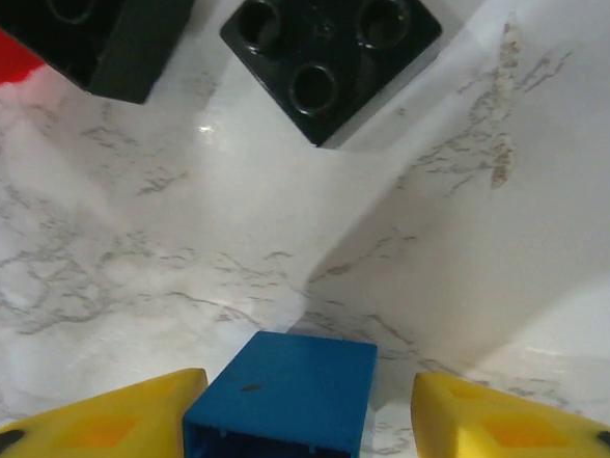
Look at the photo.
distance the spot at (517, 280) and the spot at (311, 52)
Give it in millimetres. 68
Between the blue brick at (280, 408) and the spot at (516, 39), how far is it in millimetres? 89
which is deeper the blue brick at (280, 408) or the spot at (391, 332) spot at (391, 332)
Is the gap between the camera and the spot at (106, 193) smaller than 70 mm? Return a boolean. False
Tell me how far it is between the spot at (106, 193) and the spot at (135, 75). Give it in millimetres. 38
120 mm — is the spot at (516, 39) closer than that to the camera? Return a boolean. True
